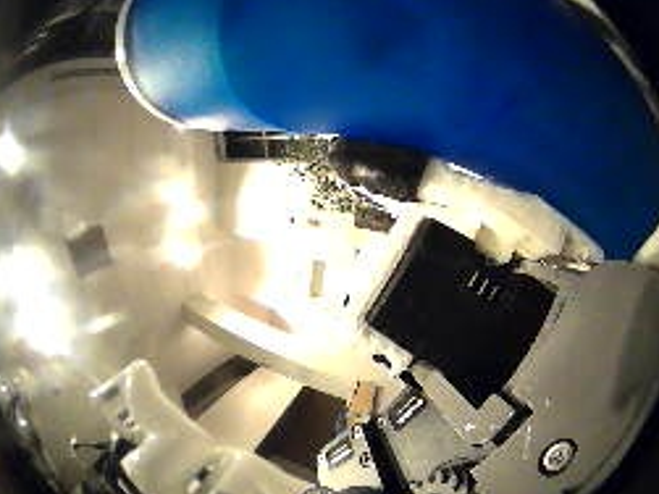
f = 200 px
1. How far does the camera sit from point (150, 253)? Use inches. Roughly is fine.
approximately 105 in
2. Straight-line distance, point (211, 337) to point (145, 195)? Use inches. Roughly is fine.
approximately 115 in
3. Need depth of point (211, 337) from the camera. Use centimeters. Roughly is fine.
approximately 346 cm
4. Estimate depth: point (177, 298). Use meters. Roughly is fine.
approximately 3.27 m
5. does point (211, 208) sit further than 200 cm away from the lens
yes
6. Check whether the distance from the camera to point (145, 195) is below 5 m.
yes
